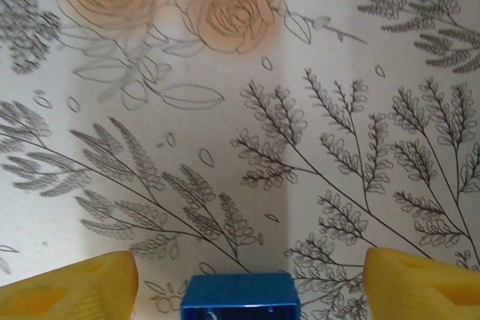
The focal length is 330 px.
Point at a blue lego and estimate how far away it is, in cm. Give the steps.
Position in the image: (240, 306)
Endpoints: (181, 307), (299, 307)
Size in the image = 299 - 181 = 118 px
Actual size: about 3.1 cm
Distance = focal length * actual size / size in the image = 330 * 3.1 / 118 = 8.7 cm
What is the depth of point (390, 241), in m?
0.107
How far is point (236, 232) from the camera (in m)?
0.107
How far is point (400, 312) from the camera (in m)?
0.074
